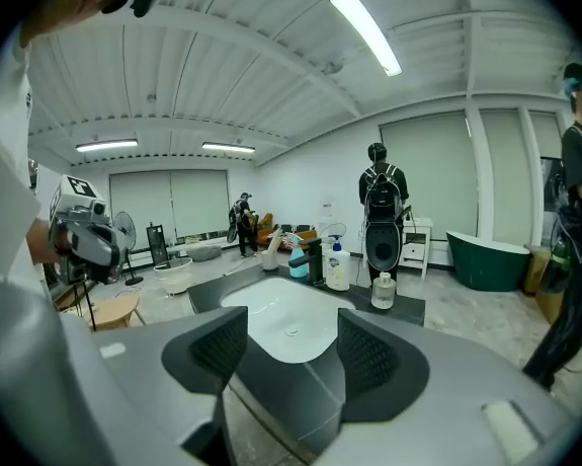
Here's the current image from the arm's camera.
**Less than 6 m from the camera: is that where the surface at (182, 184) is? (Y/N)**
Y

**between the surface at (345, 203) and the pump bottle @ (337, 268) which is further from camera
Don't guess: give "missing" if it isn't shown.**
surface at (345, 203)

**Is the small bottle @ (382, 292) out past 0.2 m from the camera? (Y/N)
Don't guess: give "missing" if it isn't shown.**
Y

